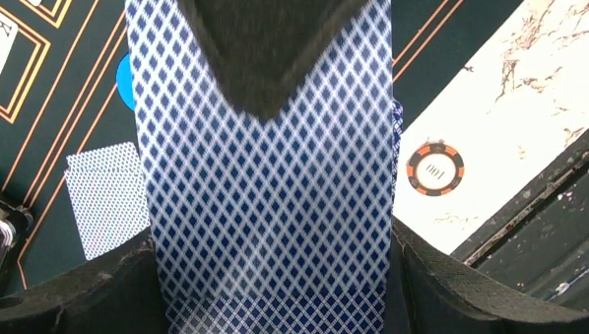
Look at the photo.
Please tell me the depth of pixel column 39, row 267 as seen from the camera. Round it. 16 in
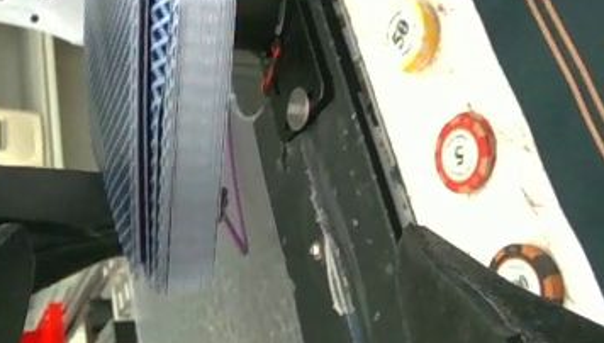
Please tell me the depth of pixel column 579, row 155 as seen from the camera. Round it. 13 in
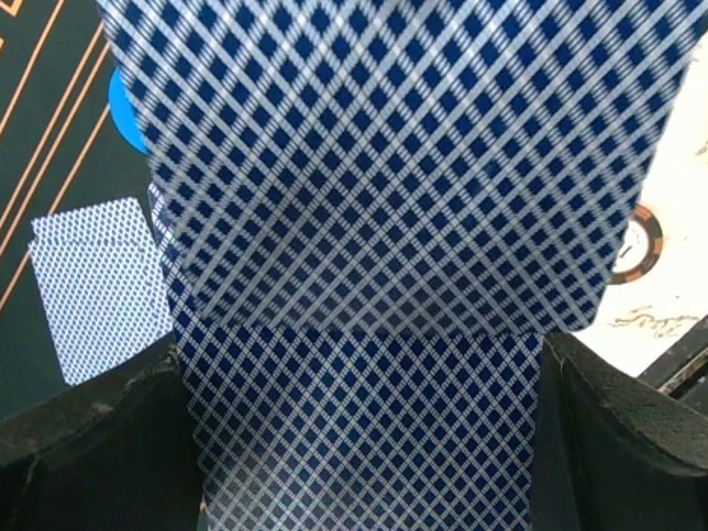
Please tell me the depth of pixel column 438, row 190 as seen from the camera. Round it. 4 in
